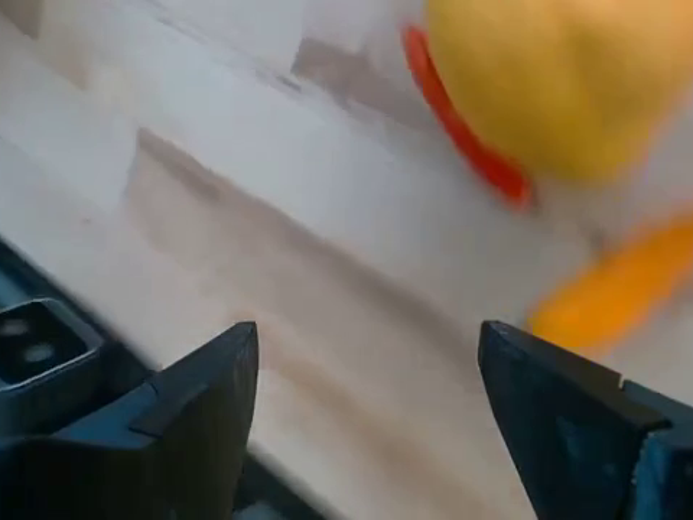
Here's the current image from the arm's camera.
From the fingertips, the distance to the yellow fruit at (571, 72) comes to 6.6cm.
